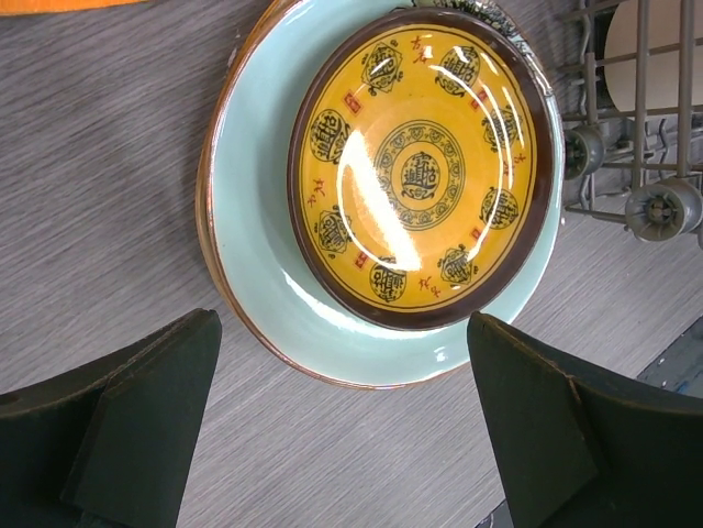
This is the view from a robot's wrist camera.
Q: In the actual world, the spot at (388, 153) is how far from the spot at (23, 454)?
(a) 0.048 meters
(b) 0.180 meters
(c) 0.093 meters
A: b
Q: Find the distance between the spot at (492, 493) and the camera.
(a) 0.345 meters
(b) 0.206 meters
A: a
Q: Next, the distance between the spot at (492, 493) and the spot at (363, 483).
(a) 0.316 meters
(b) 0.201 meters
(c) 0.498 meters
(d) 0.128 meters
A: d
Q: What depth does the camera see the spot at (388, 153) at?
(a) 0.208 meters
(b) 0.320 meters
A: a
